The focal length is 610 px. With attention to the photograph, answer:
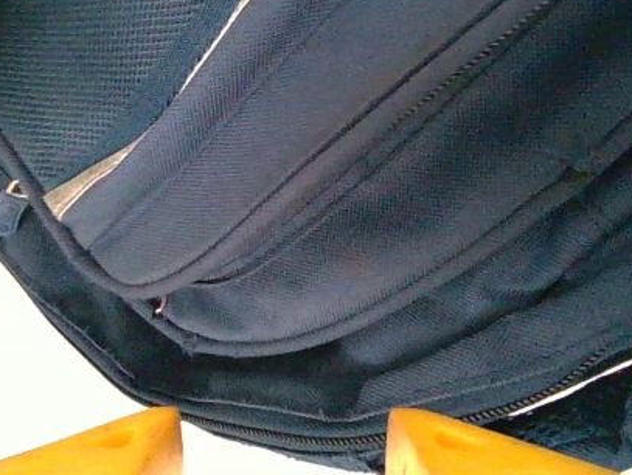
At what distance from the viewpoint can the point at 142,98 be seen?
164 millimetres

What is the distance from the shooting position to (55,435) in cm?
29.7

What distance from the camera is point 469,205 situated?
0.491 feet

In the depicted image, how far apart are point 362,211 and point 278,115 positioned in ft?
0.108

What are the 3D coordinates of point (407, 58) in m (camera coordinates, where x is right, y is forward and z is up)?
(0.020, 0.133, 0.039)

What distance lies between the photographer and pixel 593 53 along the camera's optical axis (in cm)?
13.3

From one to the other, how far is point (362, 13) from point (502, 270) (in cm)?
7.2

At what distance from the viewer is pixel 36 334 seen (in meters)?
0.294

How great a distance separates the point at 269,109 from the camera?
148mm

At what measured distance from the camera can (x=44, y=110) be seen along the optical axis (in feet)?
0.590

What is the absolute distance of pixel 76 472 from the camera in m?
0.070

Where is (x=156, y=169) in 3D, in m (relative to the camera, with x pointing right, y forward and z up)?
(-0.043, 0.161, 0.018)

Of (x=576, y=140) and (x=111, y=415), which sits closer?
(x=576, y=140)

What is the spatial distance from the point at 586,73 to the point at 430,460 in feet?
0.322

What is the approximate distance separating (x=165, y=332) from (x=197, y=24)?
9.7cm

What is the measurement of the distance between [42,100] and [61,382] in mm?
163

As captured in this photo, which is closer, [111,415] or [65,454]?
[65,454]

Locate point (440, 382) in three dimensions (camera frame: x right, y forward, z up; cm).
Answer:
(3.3, 16.7, -3.9)

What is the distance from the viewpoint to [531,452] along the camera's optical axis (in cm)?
7.8

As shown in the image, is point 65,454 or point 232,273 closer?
point 65,454

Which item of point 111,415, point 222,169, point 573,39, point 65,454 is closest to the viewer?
point 65,454

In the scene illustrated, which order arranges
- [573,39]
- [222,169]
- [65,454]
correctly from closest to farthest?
[65,454] < [573,39] < [222,169]
